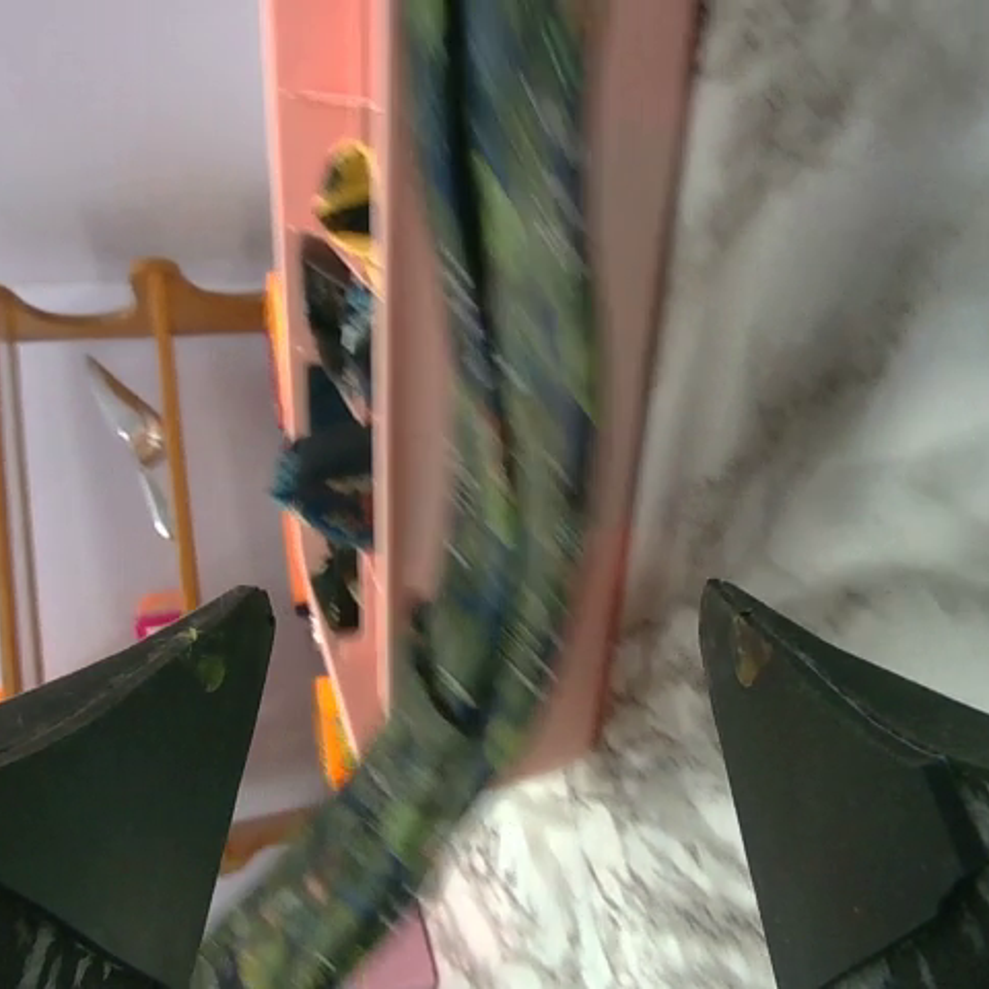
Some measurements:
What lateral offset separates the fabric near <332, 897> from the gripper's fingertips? 3.5 centimeters to the left
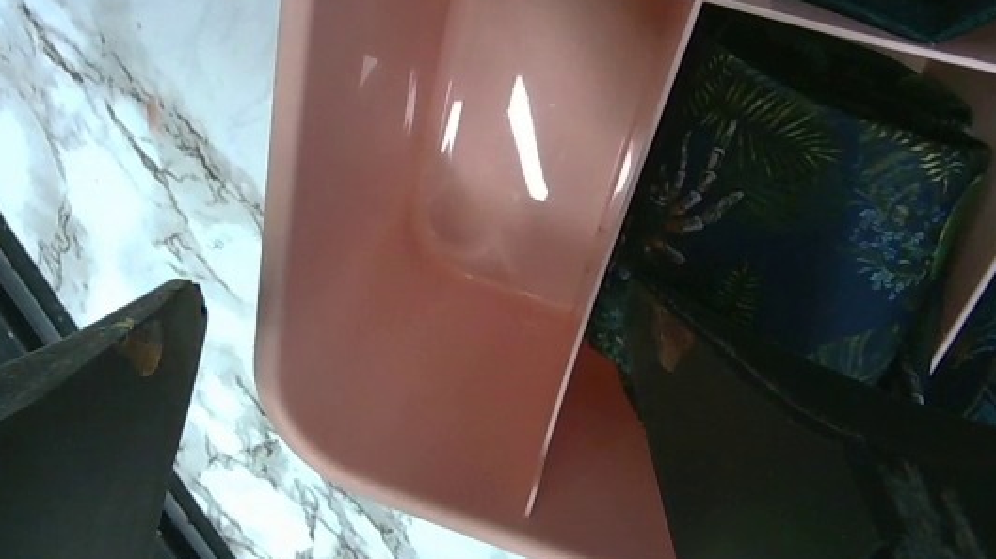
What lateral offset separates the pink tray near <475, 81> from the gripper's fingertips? 1.7 centimeters to the right
